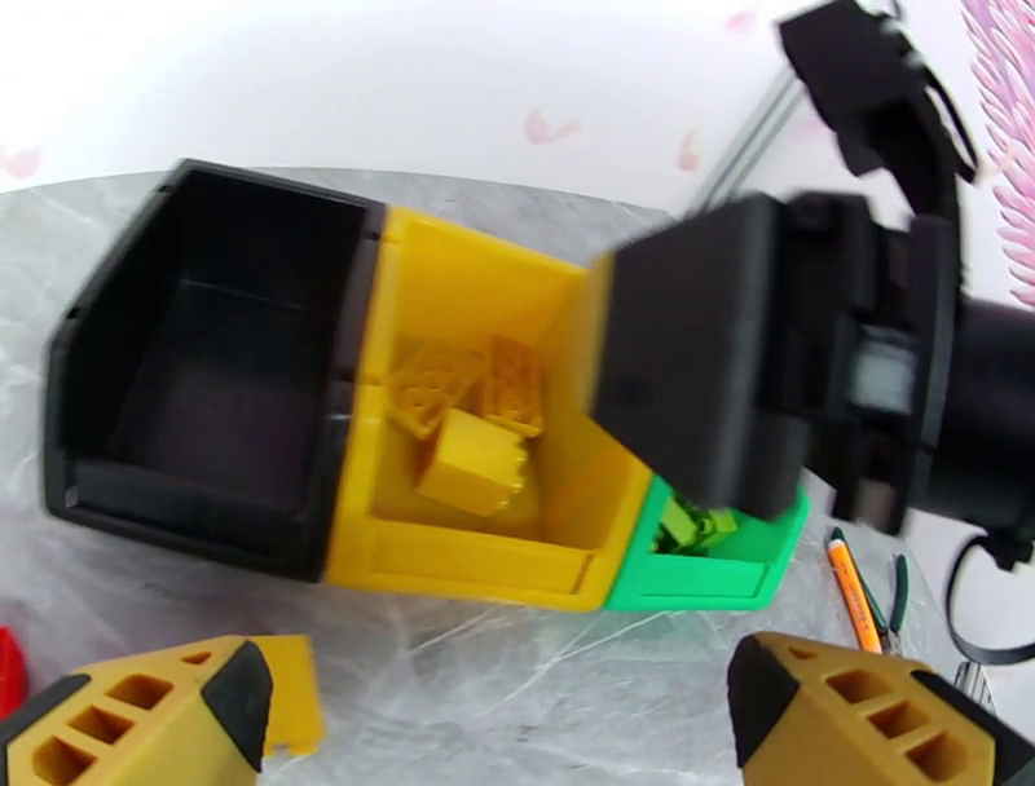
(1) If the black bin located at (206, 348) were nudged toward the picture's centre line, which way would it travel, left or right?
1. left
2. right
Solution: 2
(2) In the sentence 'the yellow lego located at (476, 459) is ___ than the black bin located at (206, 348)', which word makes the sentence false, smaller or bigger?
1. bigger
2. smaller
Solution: 1
